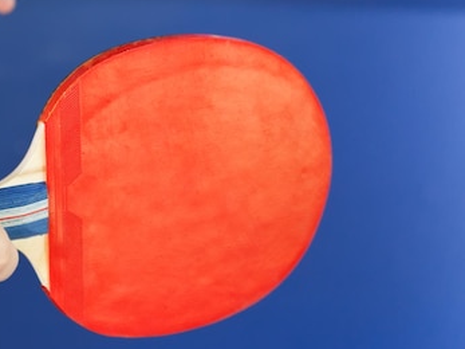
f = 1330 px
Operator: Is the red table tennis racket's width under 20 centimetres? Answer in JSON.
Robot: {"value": true}
